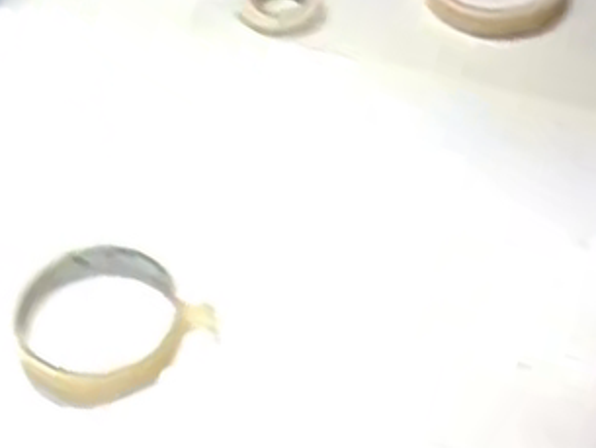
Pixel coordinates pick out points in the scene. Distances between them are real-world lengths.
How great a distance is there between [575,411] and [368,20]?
0.306m

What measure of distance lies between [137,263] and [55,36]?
22.1cm

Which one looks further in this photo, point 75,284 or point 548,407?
point 75,284

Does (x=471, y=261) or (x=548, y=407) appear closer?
(x=548, y=407)

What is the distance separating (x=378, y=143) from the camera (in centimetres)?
71.2

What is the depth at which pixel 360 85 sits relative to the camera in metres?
0.738

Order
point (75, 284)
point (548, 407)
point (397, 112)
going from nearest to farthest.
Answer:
point (548, 407)
point (75, 284)
point (397, 112)

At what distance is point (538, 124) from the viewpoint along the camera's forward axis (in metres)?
0.703

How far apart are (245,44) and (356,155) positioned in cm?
12.4

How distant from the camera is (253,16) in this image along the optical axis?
2.572 ft

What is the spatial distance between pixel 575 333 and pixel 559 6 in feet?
0.896

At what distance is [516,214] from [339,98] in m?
0.138

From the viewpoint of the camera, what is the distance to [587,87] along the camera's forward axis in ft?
2.399

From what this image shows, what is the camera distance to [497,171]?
0.687 meters

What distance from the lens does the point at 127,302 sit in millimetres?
644

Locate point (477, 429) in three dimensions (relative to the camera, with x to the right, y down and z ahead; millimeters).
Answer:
(89, 101, 594)

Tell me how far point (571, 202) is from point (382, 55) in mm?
161

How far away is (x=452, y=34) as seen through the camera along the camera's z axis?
2.488 ft

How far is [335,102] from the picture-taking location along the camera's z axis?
28.91 inches

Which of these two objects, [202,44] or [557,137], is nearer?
[557,137]

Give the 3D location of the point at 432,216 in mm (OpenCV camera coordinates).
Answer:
(77, -4, 684)

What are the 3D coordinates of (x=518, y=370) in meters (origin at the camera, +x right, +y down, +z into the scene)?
(0.112, 0.074, 0.605)

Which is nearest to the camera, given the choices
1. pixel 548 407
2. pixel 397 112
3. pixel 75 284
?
pixel 548 407
